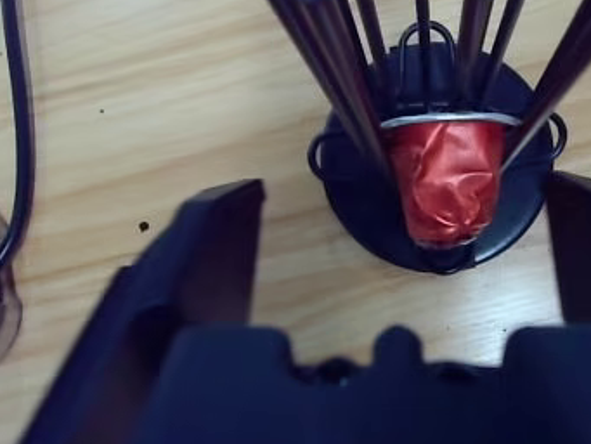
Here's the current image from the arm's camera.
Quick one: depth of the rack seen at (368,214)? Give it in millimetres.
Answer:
240 mm
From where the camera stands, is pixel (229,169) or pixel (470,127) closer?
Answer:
Pixel (470,127)
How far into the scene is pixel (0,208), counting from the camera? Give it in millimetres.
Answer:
292 mm
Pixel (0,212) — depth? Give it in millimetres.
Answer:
292 mm
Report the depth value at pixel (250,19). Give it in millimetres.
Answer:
268 mm
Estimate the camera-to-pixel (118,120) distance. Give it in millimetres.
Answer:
281 mm
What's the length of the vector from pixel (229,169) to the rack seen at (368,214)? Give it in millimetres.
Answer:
74 mm
